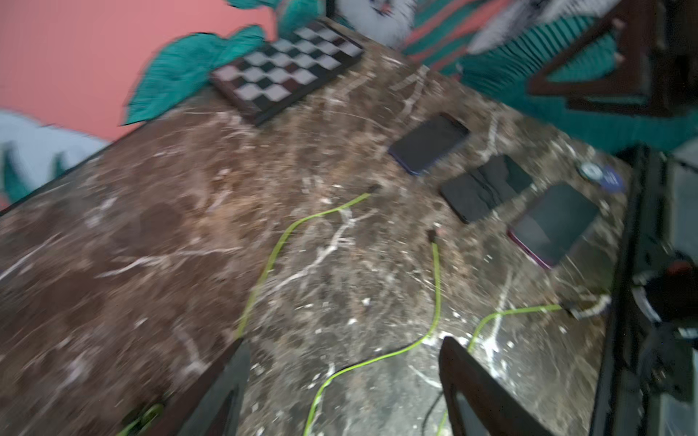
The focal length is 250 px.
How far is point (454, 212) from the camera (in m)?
0.369
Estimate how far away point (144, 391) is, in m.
0.250
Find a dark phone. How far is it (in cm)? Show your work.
Location: (440, 133)
Edge pixels: (417, 126), (439, 156)
Span in the image = √((439 − 417)² + (156 − 126)²) = 37 px
True span ≈ 6.6 cm
Depth = focal length × true span ÷ span in the image = 250 × 6.6 ÷ 37 = 44.6 cm
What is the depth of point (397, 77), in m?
0.514
